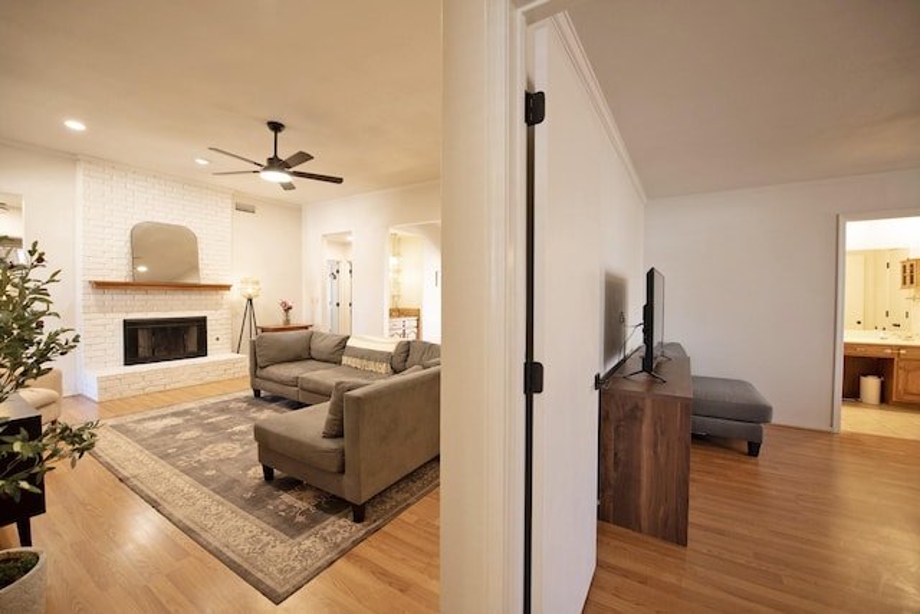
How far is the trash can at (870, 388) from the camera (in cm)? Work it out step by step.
Edge pixels: (870, 375), (870, 404)
True span ≈ 37.6 cm
Span in the image = 404 − 375 = 29 px
Focal length ≈ 360 px
Depth = focal length × true span / span in the image = 360 × 37.6 / 29 = 466.8 cm
